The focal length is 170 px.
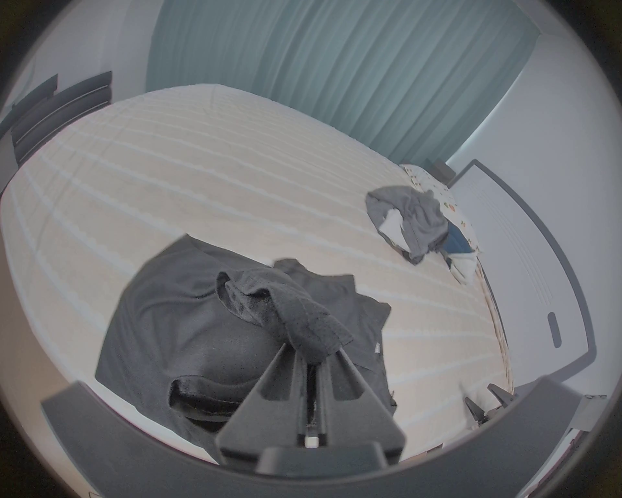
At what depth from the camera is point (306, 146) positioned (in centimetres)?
55.8

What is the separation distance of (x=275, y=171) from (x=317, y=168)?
152mm

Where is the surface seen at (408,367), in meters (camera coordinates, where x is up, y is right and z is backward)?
(-0.205, 0.172, -0.228)

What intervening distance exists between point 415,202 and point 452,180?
1.164m

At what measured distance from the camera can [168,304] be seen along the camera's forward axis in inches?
5.64

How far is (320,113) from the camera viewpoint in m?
1.168

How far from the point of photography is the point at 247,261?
0.222 metres

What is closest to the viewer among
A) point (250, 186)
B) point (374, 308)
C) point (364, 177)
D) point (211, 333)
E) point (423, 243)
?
point (211, 333)

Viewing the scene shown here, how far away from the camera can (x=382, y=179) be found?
0.692 m

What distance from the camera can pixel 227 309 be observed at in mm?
158

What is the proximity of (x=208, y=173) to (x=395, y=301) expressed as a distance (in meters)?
0.451

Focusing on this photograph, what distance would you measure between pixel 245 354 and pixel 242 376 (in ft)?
0.069

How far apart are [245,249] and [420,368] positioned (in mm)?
368

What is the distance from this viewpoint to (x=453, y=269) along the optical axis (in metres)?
0.487

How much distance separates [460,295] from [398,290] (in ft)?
1.171

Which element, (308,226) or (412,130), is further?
(412,130)

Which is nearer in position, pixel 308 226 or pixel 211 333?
pixel 211 333

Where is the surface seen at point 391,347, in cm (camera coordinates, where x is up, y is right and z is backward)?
(-16.4, 13.7, -24.0)

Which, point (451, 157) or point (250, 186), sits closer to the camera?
point (250, 186)

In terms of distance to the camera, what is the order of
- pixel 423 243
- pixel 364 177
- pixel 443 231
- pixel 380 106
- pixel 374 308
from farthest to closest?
1. pixel 380 106
2. pixel 364 177
3. pixel 443 231
4. pixel 423 243
5. pixel 374 308

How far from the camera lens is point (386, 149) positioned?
1298mm

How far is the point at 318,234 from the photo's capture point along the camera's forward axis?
316 millimetres

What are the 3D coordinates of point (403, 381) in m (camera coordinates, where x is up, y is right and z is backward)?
(-0.218, 0.156, -0.210)
